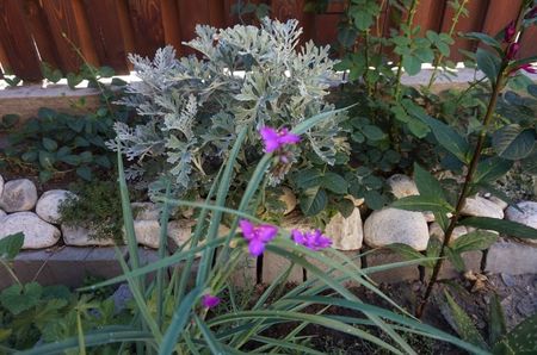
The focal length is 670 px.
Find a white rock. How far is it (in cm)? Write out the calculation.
Pixel: (396, 229)
Edge pixels: (364, 226), (427, 230)
Span in pixels = sqrt((427 - 364)**2 + (230 - 226)**2) = 63 px
Actual span ~ 11.5 cm
Depth = focal length * actual span / span in pixels = 670 * 11.5 / 63 = 122.3 cm
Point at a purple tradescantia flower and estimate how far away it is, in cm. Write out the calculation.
Pixel: (277, 138)
Edge pixels: (261, 137), (300, 138)
Span in pixels = sqrt((300 - 261)**2 + (138 - 137)**2) = 39 px
Actual span ~ 4.2 cm
Depth = focal length * actual span / span in pixels = 670 * 4.2 / 39 = 72.2 cm
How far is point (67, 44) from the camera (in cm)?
148.1
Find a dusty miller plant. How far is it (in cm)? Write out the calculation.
Pixel: (226, 101)
Edge pixels: (109, 142), (333, 63)
Span in pixels = sqrt((333 - 109)**2 + (142 - 63)**2) = 238 px
Actual span ~ 40.2 cm
Depth = focal length * actual span / span in pixels = 670 * 40.2 / 238 = 113.2 cm
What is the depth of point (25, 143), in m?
1.376
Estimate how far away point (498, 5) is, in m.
1.420
